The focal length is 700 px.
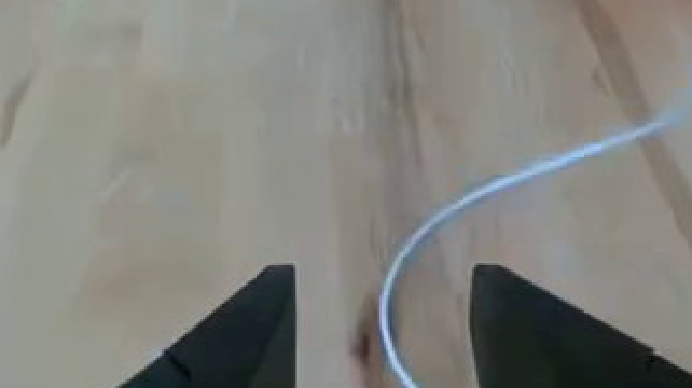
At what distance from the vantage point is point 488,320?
0.318 feet

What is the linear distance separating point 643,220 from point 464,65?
0.105 metres

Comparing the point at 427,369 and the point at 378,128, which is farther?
the point at 378,128

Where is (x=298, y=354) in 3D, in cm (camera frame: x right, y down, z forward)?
(-1.5, 5.0, 22.2)

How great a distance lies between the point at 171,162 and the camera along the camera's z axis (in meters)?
0.270

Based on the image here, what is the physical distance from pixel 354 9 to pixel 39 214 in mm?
179

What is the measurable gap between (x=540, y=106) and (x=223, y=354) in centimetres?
26.0

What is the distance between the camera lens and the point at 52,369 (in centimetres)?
21.1

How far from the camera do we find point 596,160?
0.289 metres

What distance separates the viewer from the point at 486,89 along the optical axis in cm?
31.3

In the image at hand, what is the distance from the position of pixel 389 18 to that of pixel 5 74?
177mm

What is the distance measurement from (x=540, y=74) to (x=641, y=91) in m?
0.046

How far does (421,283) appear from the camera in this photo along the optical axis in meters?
0.243

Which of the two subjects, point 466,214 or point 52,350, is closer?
point 52,350

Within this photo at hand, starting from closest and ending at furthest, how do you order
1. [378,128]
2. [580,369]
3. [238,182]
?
[580,369] → [238,182] → [378,128]

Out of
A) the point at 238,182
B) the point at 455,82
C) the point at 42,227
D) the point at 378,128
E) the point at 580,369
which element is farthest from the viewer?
the point at 455,82

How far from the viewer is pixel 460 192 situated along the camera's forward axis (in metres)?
0.272

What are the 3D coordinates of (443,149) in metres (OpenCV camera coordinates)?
(0.039, -0.018, 0.286)

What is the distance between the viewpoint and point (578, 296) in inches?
9.63

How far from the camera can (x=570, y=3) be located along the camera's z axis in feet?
1.193

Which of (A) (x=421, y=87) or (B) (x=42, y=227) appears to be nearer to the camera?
(B) (x=42, y=227)

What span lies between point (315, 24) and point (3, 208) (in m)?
0.163

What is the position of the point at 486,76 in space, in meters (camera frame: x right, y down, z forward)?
(0.063, -0.053, 0.319)
